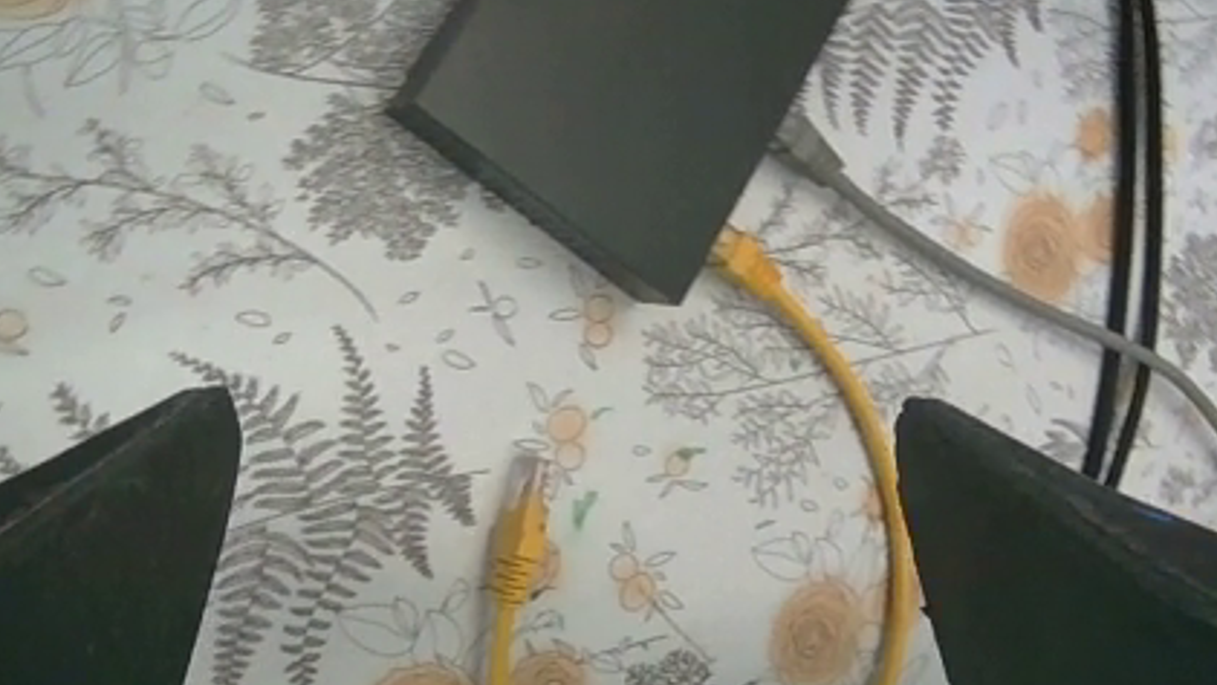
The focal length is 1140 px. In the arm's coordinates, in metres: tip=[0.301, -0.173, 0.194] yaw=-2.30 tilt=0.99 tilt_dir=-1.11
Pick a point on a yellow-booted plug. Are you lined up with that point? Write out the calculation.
Yellow-booted plug: pixel (521, 544)
Going straight down, the gripper lands at: (243, 360)
Offset right in the picture ≈ 0.076 m
Offset up in the picture ≈ -0.053 m
Picture right, in the arm's axes = (cos(yaw), sin(yaw)) = (cos(-2.30), sin(-2.30)) = (-0.666, -0.746)
Picture up, in the arm's axes = (-sin(yaw), cos(yaw)) = (0.746, -0.666)
Move = offset right · picture right + offset up · picture up = 0.076 · (-0.666, -0.746) + (-0.053) · (0.746, -0.666) = (-0.090, -0.021) m
Goal = tip + move = (0.301, -0.173) + (-0.090, -0.021) = (0.211, -0.194) m
Distance to move = √((-0.090)² + (-0.021)²) = 0.092 m
Lined up (within 0.02 m)? 0.092 ≥ 0.02, so no
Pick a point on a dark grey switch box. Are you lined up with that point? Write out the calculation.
Dark grey switch box: pixel (625, 53)
Going straight down, the gripper lands at: (243, 360)
Offset right in the picture ≈ 0.098 m
Offset up in the picture ≈ 0.087 m
Picture right, in the arm's axes = (cos(yaw), sin(yaw)) = (cos(-2.30), sin(-2.30)) = (-0.666, -0.746)
Picture up, in the arm's axes = (-sin(yaw), cos(yaw)) = (0.746, -0.666)
Move = offset right · picture right + offset up · picture up = 0.098 · (-0.666, -0.746) + 0.087 · (0.746, -0.666) = (0.000, -0.131) m
Goal = tip + move = (0.301, -0.173) + (0.000, -0.131) = (0.301, -0.304) m
Distance to move = √(0.000² + (-0.131)²) = 0.131 m
Lined up (within 0.02 m)? 0.131 ≥ 0.02, so no
